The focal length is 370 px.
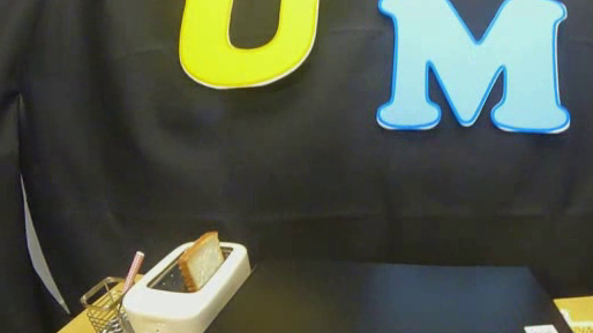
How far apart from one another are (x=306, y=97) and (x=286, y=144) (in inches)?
3.88

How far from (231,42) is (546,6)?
56.8 cm

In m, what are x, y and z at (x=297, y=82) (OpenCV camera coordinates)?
(-0.005, -0.165, 0.630)

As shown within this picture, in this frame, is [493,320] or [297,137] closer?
[493,320]

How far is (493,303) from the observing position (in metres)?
0.289

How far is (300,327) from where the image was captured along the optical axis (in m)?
0.289

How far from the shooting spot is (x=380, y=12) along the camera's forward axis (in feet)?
1.882

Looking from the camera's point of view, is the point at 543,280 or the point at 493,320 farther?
the point at 543,280

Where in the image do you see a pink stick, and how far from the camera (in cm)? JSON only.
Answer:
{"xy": [132, 271], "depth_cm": 54.1}

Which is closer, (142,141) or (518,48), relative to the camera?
(518,48)

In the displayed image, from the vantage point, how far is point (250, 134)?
26.11 inches

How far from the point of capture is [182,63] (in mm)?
664

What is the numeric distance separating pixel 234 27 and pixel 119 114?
31.2 centimetres

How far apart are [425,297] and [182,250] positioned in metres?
0.370

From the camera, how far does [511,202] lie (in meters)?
0.573

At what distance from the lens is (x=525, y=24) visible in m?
0.511

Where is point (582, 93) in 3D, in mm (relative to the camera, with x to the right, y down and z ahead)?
(488, -166, 505)

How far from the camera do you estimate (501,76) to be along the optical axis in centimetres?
54.5
